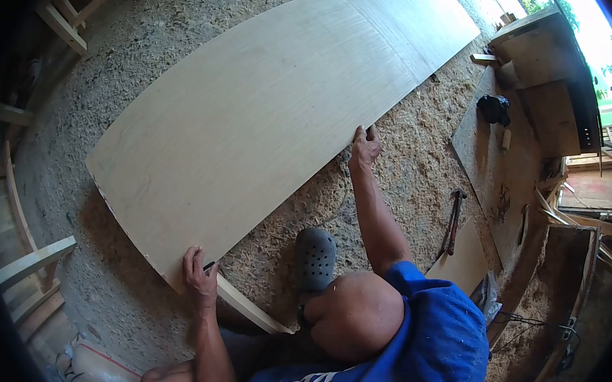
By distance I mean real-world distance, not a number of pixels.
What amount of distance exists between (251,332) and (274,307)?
0.12 meters

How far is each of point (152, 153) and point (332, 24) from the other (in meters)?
0.64

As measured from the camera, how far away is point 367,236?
45.0 cm

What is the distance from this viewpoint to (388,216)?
43.4 centimetres

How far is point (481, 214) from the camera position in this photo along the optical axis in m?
0.84

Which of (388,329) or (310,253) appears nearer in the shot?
(388,329)

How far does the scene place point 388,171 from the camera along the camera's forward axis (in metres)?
0.68

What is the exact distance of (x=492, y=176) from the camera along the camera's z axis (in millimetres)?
851

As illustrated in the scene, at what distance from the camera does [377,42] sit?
57.4 centimetres

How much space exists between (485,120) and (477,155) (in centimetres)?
22.4

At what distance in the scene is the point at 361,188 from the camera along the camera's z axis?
490 mm

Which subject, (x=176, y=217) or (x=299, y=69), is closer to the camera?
(x=176, y=217)

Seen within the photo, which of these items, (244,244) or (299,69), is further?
(244,244)

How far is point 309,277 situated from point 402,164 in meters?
0.48

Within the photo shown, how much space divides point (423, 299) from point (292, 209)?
17.76 inches

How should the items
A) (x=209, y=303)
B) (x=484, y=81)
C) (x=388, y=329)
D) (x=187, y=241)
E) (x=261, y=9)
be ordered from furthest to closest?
(x=484, y=81) → (x=261, y=9) → (x=187, y=241) → (x=209, y=303) → (x=388, y=329)

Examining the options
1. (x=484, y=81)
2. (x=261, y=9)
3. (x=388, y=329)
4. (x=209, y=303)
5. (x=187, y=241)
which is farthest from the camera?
(x=484, y=81)

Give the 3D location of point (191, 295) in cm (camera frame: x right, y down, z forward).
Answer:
(-26.8, 24.4, 41.1)

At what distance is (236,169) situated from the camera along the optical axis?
1.639 feet

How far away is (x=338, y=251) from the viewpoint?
658 mm

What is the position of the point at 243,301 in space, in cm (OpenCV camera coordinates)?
(-17.7, 31.3, 53.7)

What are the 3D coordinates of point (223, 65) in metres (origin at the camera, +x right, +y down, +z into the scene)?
(-0.220, -0.324, 0.467)

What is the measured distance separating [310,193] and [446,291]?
18.40 inches
